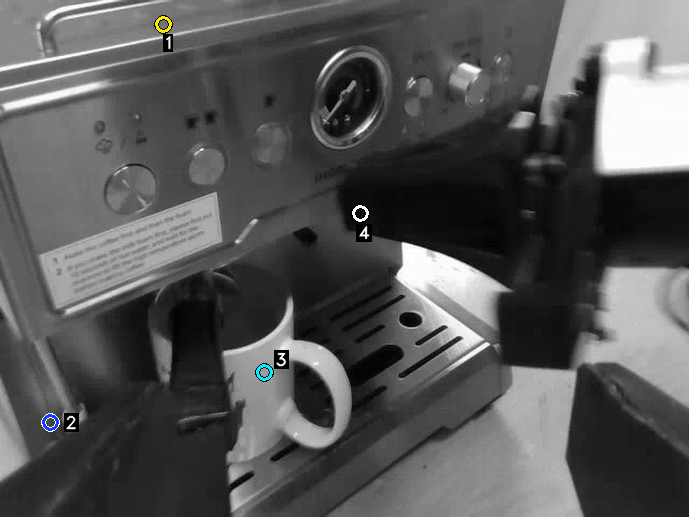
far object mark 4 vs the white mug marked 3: The white mug marked 3
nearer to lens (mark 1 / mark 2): Mark 1
